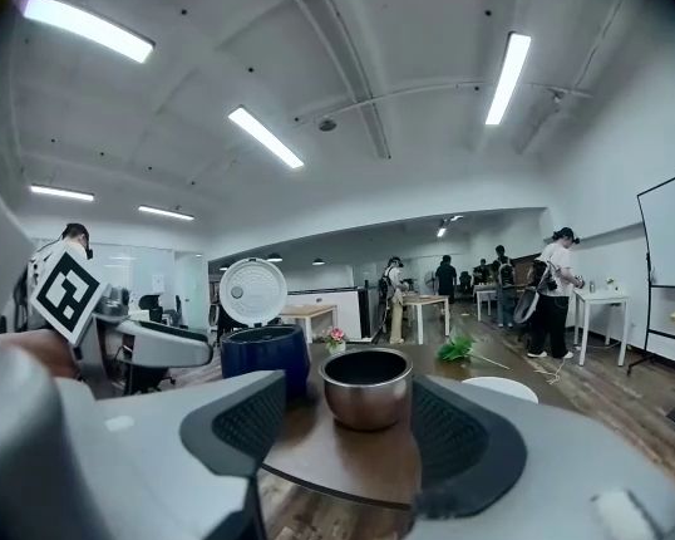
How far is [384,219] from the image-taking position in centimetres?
309.7

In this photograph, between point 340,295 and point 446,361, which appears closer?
point 446,361

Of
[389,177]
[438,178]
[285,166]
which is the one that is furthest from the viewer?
[285,166]

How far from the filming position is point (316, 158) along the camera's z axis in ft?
10.883

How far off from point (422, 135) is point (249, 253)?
4.934 m

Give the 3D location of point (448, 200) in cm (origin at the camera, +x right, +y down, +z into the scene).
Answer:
(176.7, -114.3, 268.5)

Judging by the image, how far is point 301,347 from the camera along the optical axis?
548 millimetres

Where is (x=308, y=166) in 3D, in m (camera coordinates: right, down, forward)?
(-0.595, -2.060, 3.522)

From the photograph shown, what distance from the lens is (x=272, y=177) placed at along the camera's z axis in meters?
3.816

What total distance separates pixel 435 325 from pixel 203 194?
6.299 metres

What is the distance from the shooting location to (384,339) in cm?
322.4

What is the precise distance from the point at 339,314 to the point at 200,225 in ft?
16.154

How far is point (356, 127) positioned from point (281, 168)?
5.669 ft

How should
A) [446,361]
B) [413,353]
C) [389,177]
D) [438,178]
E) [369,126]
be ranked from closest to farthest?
[446,361] < [413,353] < [369,126] < [438,178] < [389,177]

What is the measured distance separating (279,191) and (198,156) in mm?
1780

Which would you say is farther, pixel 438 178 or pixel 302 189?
pixel 302 189

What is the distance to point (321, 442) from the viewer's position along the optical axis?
12.51 inches

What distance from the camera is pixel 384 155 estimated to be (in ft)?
9.937

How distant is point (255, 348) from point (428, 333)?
3.553m

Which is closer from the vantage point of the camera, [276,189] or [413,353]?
[413,353]

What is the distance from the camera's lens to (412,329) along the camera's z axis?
3.657 metres

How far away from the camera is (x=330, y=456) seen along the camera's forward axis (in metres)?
0.276

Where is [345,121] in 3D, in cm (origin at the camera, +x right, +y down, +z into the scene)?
(10.0, -225.9, 248.0)
